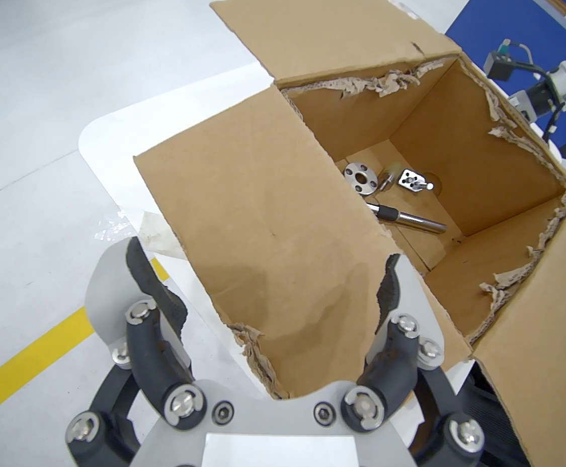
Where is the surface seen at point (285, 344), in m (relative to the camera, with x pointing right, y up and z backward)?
(0.002, -0.064, -0.136)

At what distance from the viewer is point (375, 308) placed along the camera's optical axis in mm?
145

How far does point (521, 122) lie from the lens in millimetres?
288

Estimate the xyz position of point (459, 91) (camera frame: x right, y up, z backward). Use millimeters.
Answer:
(241, 194, -330)

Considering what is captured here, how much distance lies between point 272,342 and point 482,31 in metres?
1.306

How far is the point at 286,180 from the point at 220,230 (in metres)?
0.055

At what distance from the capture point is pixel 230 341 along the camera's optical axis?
0.827 feet

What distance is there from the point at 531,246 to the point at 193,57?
5.457 feet

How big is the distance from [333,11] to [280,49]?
11.4 cm

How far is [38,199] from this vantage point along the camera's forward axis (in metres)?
0.849

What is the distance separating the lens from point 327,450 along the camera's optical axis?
0.049m

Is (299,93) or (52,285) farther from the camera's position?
(52,285)

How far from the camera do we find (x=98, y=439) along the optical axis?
0.056 meters

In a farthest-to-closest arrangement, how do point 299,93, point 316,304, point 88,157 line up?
point 88,157
point 299,93
point 316,304

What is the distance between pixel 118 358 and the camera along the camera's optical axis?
0.074 metres

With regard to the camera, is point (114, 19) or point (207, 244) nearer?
point (207, 244)

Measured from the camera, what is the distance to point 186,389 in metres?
0.058

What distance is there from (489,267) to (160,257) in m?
0.352

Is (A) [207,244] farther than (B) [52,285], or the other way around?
(B) [52,285]

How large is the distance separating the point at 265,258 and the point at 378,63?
0.755 ft

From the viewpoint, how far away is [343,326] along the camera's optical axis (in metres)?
0.140

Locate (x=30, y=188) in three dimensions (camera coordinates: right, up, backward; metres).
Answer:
(-0.989, 0.179, -0.853)

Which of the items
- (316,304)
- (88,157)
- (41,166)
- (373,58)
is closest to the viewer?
(316,304)
